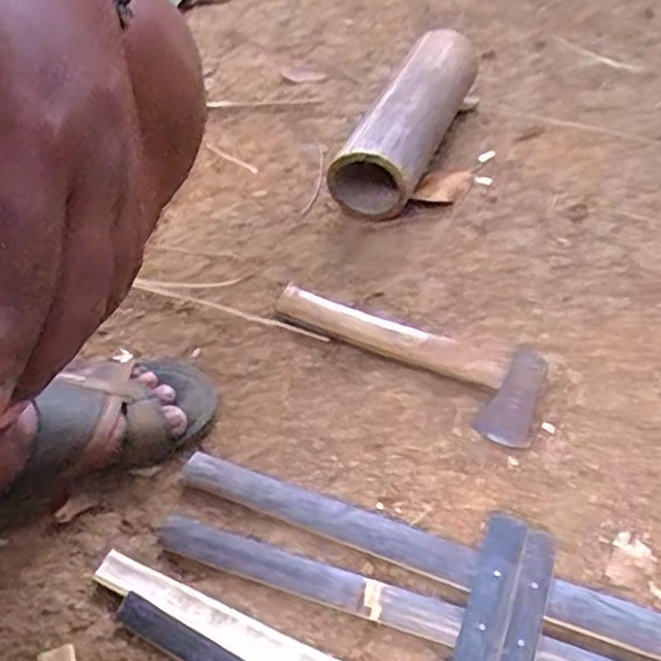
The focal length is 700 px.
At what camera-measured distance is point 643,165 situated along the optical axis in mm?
865

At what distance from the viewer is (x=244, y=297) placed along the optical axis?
746 mm

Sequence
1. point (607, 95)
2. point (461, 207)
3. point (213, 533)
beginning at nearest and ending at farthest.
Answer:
point (213, 533) < point (461, 207) < point (607, 95)

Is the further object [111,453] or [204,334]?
[204,334]

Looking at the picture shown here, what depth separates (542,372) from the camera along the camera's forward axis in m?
0.635

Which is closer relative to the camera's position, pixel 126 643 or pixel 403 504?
pixel 126 643

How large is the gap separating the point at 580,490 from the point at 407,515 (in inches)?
5.70

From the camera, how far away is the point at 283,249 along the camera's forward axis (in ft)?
2.642

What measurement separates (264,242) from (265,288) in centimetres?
8.1

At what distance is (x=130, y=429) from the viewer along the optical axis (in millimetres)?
608

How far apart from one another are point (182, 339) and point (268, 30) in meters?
0.720

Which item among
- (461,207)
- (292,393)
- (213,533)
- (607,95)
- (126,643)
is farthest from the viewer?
(607,95)

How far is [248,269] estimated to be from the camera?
2.591ft

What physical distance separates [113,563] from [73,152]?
0.414 m

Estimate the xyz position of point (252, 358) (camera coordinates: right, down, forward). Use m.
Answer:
(-0.079, 0.029, 0.698)

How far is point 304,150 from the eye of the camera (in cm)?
93.5

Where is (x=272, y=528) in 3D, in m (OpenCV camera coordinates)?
(-0.047, 0.161, 0.566)

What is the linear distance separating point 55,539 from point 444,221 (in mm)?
526

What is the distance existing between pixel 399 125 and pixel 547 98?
0.270 m

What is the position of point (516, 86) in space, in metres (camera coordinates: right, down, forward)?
(0.272, -0.356, 1.023)

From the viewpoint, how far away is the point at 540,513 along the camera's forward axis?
55.9cm

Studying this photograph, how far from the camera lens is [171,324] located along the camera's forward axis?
2.414ft

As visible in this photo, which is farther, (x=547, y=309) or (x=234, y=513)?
(x=547, y=309)
